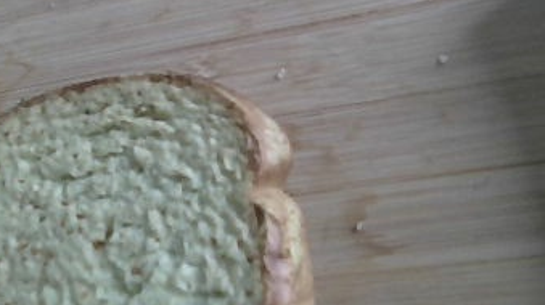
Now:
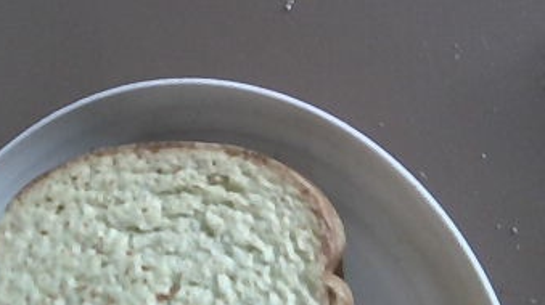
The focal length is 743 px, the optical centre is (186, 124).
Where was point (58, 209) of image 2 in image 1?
moved
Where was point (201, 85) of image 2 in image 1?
out of view
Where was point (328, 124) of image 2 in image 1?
out of view
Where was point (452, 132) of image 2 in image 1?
out of view
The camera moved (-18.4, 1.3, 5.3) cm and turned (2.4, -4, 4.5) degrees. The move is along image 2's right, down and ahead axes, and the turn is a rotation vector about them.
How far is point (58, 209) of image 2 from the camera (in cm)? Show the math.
In image 1: it moved, so can't triangulate
Depth ~ 21.7 cm
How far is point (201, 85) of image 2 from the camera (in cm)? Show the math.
In image 1: out of view, so can't triangulate
Depth ~ 23.4 cm
